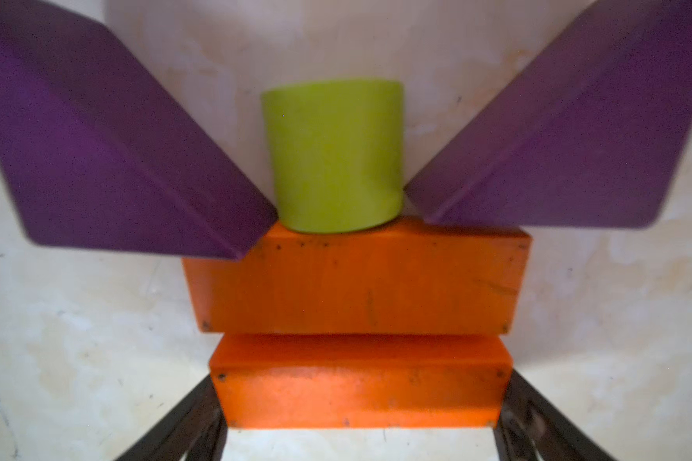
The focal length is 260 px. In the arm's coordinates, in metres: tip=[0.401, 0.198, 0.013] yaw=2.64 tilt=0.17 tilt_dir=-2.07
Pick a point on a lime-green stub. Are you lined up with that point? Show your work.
Lime-green stub: pixel (334, 154)
Going straight down, the gripper lands at: (351, 381)
Offset right in the image: about -0.006 m
Offset up in the image: about 0.075 m
Image right, in the arm's axes = (cos(yaw), sin(yaw)) = (cos(2.64), sin(2.64)) = (-0.877, 0.481)
Image up, in the arm's axes = (-sin(yaw), cos(yaw)) = (-0.481, -0.877)
Move = offset right * image right + offset up * image up = -0.006 * (-0.877, 0.481) + 0.075 * (-0.481, -0.877) = (-0.031, -0.069) m
Target = tip + move = (0.401, 0.198) + (-0.031, -0.069) = (0.370, 0.129) m
Length of the move = sqrt((-0.031)^2 + (-0.069)^2) = 0.076 m
Lined up (within 0.02 m)? 0.076 >= 0.02, so no
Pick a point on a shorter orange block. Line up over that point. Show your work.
Shorter orange block: pixel (360, 389)
Going straight down, the gripper lands at: (351, 381)
Offset right in the image: about 0.002 m
Offset up in the image: about 0.011 m, ignoring height (the point only appears below the landing spot because of the viewpoint)
Image right, in the arm's axes = (cos(yaw), sin(yaw)) = (cos(2.64), sin(2.64)) = (-0.877, 0.481)
Image up, in the arm's axes = (-sin(yaw), cos(yaw)) = (-0.481, -0.877)
Move = offset right * image right + offset up * image up = 0.002 * (-0.877, 0.481) + 0.011 * (-0.481, -0.877) = (-0.007, -0.009) m
Target = tip + move = (0.401, 0.198) + (-0.007, -0.009) = (0.394, 0.189) m
Length of the move = sqrt((-0.007)^2 + (-0.009)^2) = 0.011 m
Lined up before the move (within 0.02 m)? 0.011 < 0.02, so yes
